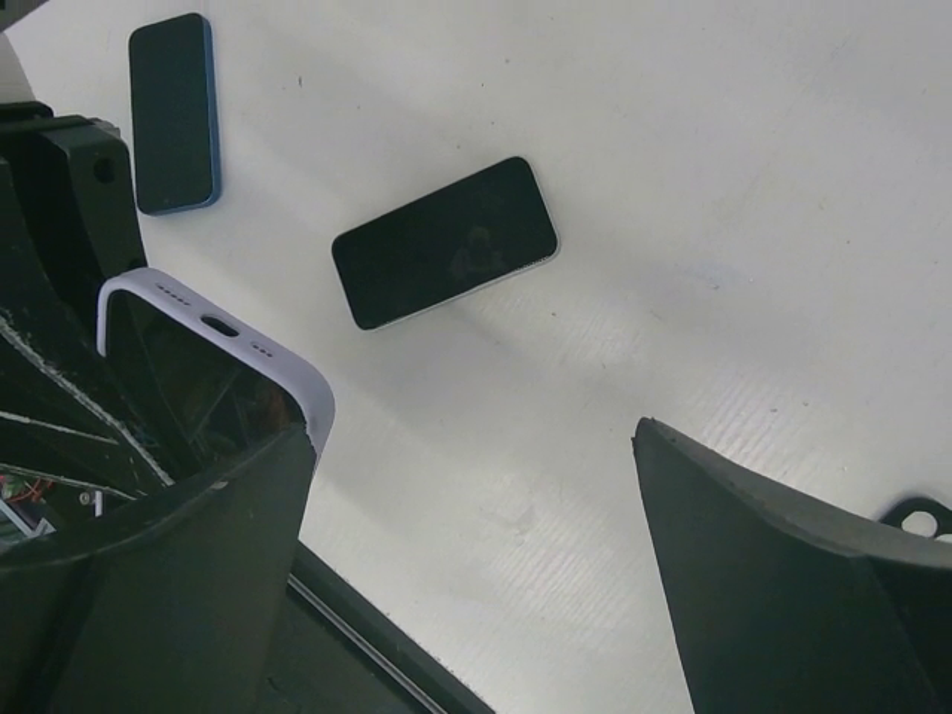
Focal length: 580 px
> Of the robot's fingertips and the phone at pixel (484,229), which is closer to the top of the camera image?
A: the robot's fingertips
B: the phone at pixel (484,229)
B: the phone at pixel (484,229)
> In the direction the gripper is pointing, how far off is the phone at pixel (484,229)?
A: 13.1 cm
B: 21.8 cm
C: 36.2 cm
B: 21.8 cm
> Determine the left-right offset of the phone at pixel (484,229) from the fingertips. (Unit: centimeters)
0.5 cm right
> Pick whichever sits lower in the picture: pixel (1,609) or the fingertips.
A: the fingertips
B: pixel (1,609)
B: pixel (1,609)
